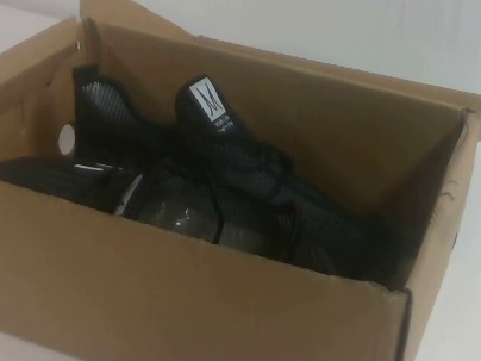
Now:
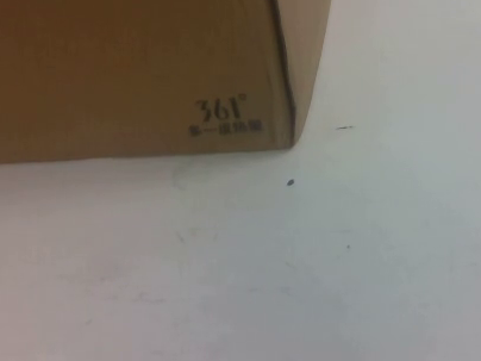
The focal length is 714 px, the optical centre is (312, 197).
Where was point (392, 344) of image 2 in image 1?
out of view
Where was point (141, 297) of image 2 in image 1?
out of view
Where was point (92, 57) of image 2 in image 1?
[233, 340]
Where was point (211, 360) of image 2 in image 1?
out of view
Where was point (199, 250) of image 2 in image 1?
out of view
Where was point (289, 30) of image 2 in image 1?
out of view
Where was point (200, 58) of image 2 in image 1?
out of view
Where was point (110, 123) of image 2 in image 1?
out of view
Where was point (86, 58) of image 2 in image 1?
[228, 338]
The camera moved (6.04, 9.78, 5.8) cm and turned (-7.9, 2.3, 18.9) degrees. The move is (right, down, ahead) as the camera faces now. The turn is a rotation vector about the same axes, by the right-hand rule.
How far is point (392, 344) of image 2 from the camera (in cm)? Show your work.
Match in image 1: out of view, so can't triangulate
Depth by eye ≈ 25.9 cm
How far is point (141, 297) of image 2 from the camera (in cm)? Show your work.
Match in image 1: out of view, so can't triangulate
Depth by eye ≈ 29.5 cm
